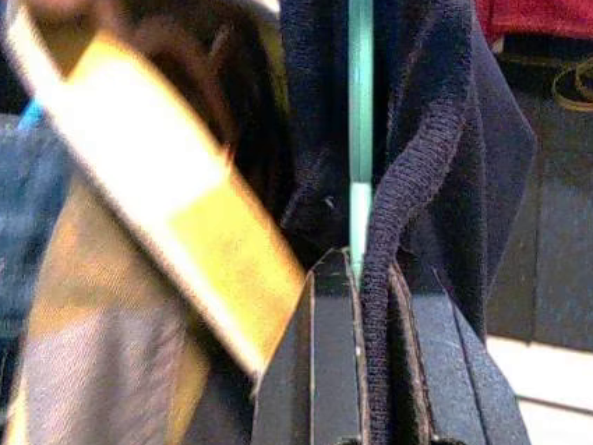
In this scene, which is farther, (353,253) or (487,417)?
(353,253)

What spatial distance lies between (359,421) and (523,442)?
2.0cm

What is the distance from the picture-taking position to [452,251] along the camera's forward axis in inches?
5.01

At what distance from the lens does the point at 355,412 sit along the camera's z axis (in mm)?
69

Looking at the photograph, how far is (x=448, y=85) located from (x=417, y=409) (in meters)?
0.06

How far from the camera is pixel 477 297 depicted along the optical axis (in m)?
0.13

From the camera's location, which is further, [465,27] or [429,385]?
[465,27]

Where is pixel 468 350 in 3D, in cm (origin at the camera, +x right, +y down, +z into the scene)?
(2.3, 1.7, 7.7)

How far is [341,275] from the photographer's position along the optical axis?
0.301 ft

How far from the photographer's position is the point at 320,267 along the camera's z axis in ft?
0.31

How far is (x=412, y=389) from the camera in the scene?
0.240ft

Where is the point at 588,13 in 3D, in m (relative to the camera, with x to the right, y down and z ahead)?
(0.544, -0.390, 1.001)

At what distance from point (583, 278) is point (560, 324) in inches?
3.86

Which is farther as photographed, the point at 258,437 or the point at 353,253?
the point at 353,253

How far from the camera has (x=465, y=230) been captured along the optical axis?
126mm

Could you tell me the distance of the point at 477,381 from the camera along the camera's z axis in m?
0.07

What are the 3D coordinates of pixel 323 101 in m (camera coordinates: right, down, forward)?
(0.005, -0.025, 0.114)

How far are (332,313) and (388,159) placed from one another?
0.118ft

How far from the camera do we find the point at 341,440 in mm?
66

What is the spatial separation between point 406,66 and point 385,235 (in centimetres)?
3.6
